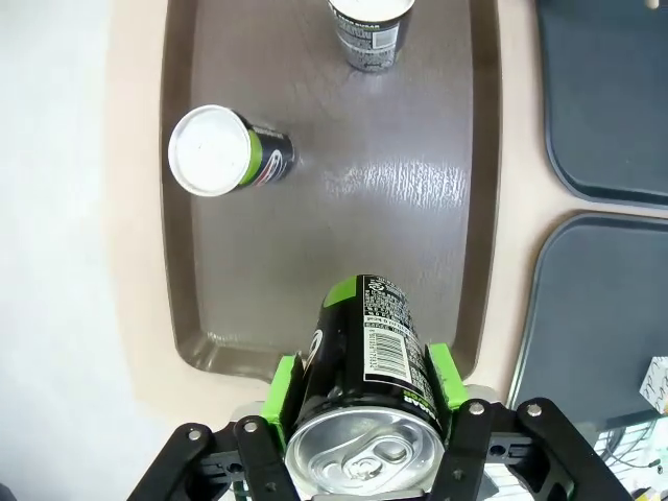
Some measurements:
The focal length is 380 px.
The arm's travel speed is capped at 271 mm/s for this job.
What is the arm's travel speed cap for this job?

271 mm/s

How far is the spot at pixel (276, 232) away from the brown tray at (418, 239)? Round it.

0.12 m

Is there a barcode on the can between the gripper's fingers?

Yes, there is

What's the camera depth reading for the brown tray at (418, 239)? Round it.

0.32 m

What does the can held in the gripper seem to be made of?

It seems to be made of metal, probably aluminium.

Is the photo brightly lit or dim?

Brightly lit

